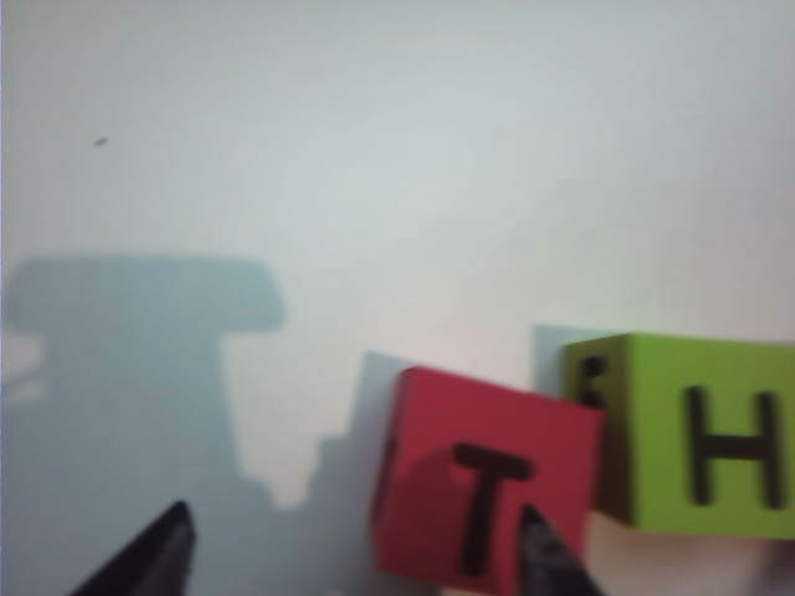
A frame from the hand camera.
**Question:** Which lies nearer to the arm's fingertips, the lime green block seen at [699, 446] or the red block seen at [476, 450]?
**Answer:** red block

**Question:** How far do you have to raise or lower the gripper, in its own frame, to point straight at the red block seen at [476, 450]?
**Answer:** down: 2.2 cm

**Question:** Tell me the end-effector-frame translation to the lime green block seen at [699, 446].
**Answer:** right: 8.4 cm, down: 2.4 cm, forward: 4.5 cm

